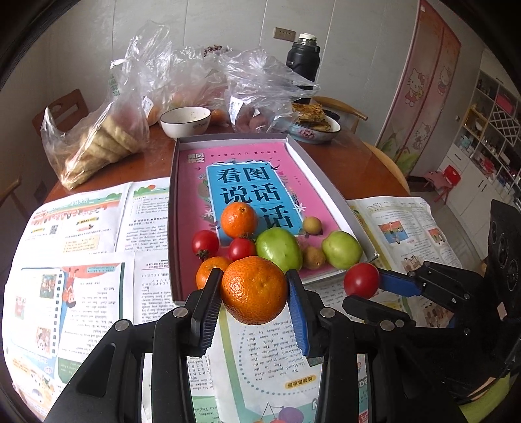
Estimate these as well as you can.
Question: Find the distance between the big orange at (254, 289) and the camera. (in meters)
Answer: 0.098 meters

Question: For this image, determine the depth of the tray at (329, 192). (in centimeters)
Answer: 29.3 centimeters

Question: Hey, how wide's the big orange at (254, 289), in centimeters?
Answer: 3.6 centimeters

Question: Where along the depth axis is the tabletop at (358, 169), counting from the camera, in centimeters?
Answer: 42.2 centimeters

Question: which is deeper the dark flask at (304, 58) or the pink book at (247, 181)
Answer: The dark flask

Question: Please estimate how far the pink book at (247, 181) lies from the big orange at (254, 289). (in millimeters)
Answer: 234 millimeters

